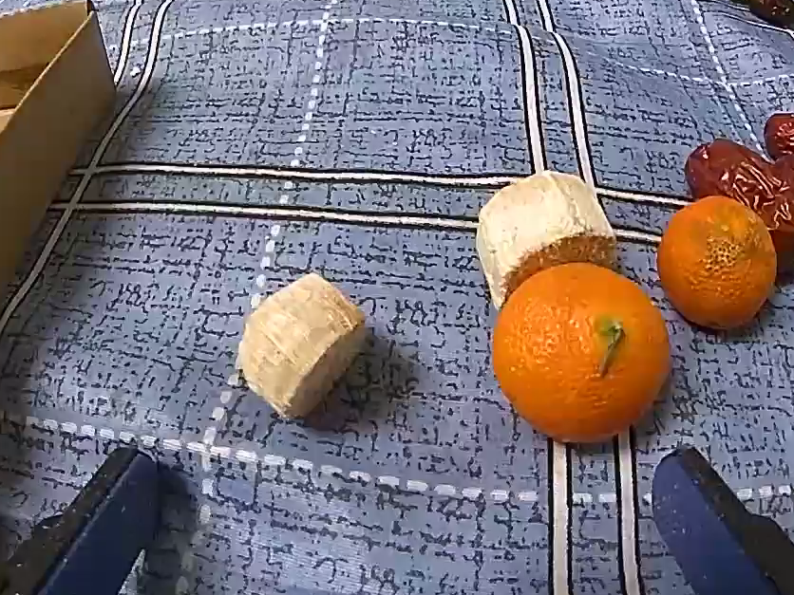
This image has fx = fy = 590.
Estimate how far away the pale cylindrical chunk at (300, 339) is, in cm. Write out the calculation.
Real size: about 2.5 cm
Edge pixels: (254, 392), (341, 293)
Apparent size = sqrt((341 - 254)^2 + (392 - 293)^2) = 132 px
Depth = focal length * real size / apparent size = 590 * 2.5 / 132 = 11.2 cm
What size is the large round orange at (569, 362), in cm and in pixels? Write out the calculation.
Real size: about 3.3 cm
Edge pixels: (525, 418), (633, 283)
Apparent size = sqrt((633 - 525)^2 + (418 - 283)^2) = 173 px
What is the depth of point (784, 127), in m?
0.162
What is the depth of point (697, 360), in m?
0.126
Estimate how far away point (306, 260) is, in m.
0.144
